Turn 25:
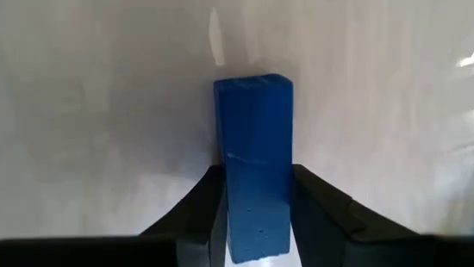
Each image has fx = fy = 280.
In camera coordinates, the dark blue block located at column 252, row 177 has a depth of 9.9 cm.
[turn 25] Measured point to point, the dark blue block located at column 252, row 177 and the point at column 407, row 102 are 8.0 cm apart.
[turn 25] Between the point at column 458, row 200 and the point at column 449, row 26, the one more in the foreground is the point at column 449, row 26.
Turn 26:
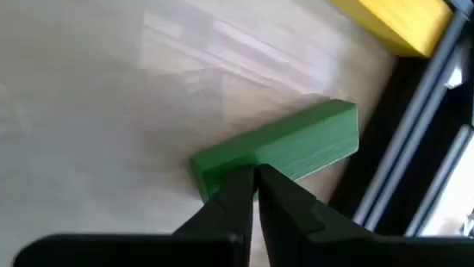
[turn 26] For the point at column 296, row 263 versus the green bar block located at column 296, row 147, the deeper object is the green bar block located at column 296, row 147.
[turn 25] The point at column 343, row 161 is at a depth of 12.8 cm.
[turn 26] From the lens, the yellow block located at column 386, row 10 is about 11.4 cm away.
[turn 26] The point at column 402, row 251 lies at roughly 3.5 cm from the camera.
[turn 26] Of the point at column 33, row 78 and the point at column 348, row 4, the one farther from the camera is the point at column 348, row 4.
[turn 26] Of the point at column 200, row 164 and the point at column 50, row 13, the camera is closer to the point at column 50, row 13.
